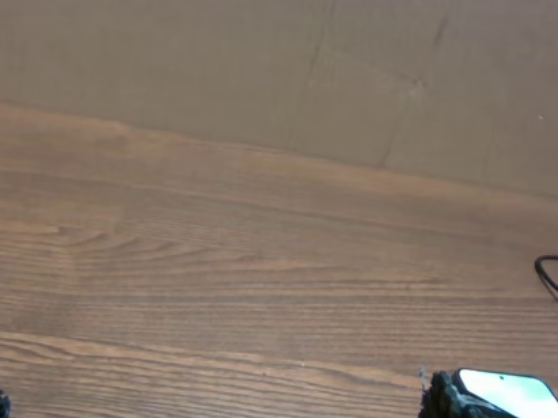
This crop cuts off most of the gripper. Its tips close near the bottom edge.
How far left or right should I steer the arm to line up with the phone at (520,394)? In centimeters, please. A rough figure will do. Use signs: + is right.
+22

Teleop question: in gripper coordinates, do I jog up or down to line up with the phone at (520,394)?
down

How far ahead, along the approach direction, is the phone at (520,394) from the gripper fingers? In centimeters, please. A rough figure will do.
17

